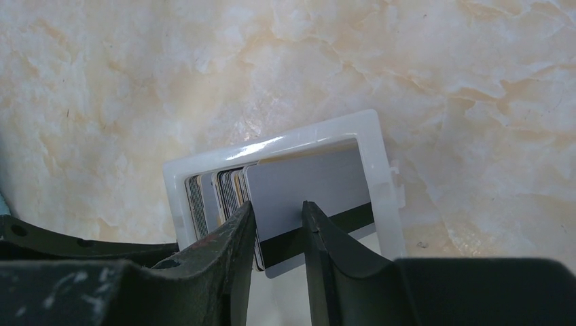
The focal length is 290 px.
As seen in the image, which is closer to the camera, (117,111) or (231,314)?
(231,314)

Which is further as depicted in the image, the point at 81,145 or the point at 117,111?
the point at 81,145

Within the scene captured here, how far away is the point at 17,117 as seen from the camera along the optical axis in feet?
1.116

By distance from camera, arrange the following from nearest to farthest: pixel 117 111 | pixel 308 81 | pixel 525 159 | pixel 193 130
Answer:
pixel 525 159 < pixel 308 81 < pixel 193 130 < pixel 117 111

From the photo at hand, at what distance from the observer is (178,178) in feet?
0.532

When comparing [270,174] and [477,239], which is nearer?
[270,174]

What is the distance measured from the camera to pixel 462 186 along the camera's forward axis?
18.2cm

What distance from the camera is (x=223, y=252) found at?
0.083 meters

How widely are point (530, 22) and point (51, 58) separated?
41.6cm

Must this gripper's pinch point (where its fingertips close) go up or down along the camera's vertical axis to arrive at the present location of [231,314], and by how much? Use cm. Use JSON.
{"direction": "down", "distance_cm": 2.1}

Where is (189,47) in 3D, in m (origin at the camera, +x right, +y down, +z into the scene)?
(-0.083, -0.099, 0.246)

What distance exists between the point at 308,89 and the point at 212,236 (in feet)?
0.477

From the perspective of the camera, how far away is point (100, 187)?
11.81 inches

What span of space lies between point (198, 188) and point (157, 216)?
0.449ft

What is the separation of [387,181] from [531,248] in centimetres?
10.9

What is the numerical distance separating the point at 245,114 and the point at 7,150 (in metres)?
0.329

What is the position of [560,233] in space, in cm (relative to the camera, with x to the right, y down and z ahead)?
(15.6, 3.9, 16.7)

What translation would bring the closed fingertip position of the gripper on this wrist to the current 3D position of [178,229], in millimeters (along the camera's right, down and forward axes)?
(-58, 16, 16)

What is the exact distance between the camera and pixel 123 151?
284 mm

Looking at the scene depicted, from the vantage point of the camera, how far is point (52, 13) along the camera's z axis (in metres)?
0.304

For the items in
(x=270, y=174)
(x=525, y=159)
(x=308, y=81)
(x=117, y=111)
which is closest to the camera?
(x=270, y=174)

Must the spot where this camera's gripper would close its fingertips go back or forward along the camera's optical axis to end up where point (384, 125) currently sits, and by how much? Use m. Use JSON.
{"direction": "forward", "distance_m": 0.047}

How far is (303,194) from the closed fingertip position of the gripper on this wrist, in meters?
0.014

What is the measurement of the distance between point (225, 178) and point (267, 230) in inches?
1.45

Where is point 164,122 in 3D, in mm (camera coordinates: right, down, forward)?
(-111, -38, 262)

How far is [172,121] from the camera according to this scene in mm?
259

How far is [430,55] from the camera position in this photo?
182 mm
